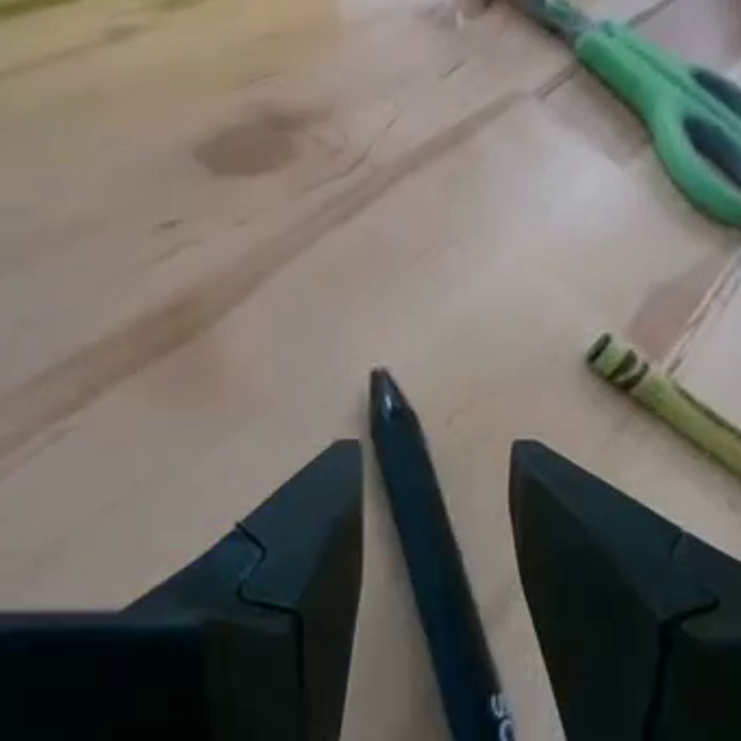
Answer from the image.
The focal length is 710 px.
in the cam frame, jaws up or down toward the black pen at <429, 546> down
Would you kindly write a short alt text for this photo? A dark gripper is poised around a black pen on a table, with a green crayon and green-handled scissors nearby.
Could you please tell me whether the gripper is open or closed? The gripper is open, with a clear gap between its two jaws.
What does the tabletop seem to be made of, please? It seems to be made of light-coloured wood, with visible grain and a knot.
The green crayon at <739, 453>, relative to the gripper: left side or right side? right
